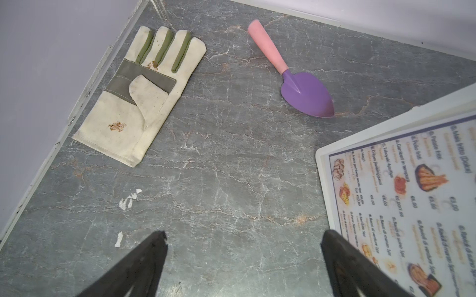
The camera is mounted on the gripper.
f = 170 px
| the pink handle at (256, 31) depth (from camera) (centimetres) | 30.1 |
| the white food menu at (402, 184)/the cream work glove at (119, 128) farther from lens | cream work glove |
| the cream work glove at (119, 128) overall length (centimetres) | 25.4 |
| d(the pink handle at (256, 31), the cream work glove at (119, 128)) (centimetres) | 29.2 |
